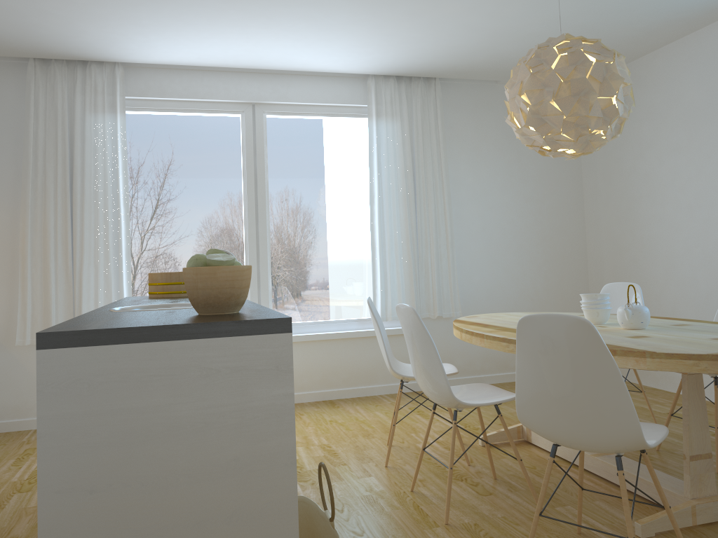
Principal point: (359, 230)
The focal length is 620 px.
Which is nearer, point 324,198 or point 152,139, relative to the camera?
point 152,139

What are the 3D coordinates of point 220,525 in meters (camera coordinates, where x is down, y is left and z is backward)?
(0.73, 0.34, -1.53)

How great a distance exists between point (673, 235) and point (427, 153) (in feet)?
6.75

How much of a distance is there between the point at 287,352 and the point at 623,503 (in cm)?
120

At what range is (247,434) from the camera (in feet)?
5.11

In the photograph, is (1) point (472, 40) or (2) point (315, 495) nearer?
(2) point (315, 495)

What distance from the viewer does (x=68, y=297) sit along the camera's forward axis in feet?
14.9

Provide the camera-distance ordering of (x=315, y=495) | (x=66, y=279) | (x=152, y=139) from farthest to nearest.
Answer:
(x=152, y=139) > (x=66, y=279) > (x=315, y=495)

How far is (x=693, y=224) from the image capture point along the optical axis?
15.1 ft

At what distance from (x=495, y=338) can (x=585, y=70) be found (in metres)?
1.33

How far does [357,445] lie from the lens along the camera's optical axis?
375cm

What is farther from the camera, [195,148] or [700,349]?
[195,148]

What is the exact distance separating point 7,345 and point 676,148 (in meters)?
5.18

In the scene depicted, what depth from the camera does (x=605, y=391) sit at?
1.91 m

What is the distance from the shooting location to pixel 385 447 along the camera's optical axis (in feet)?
12.1

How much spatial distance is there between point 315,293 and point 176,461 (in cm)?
369

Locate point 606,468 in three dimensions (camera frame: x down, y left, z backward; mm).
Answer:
(1144, -1181, -2966)

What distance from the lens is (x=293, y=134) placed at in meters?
5.24

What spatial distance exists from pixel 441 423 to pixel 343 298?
1469 mm

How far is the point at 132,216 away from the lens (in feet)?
15.9

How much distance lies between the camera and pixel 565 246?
5.78 meters

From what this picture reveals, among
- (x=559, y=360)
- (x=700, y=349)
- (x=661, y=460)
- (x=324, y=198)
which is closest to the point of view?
(x=559, y=360)

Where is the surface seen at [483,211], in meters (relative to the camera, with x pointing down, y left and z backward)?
(-0.17, -1.12, -5.57)
